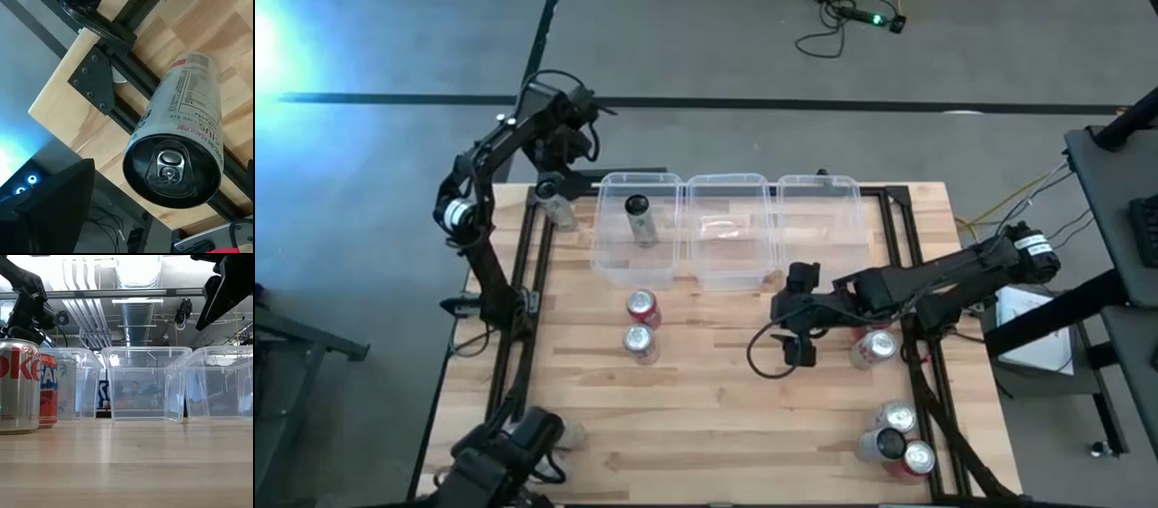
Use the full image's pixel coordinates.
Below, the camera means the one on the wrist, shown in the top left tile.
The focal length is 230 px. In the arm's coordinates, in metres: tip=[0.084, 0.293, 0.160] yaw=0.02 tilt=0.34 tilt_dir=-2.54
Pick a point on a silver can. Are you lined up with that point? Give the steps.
Silver can: at (181, 133)
Spot straight below the gripper: (177, 155)
Gap right in the image: about 0.001 m
Gap up in the image: about 0.014 m
Image right, in the arm's axes = (cos(yaw), sin(yaw)) = (cos(0.02), sin(0.02)) = (1.000, 0.020)
Image up, in the arm's axes = (-sin(yaw), cos(yaw)) = (-0.020, 1.000)
Move = gap right * image right + gap up * image up = 0.001 * (1.000, 0.020) + 0.014 * (-0.020, 1.000) = (0.001, 0.014) m
New position = tip + move = (0.084, 0.293) + (0.001, 0.014) = (0.085, 0.307) m
Distance to move = sqrt(0.001^2 + 0.014^2) = 0.014 m
Lined up (within 0.02 m)? 0.014 < 0.02, so yes
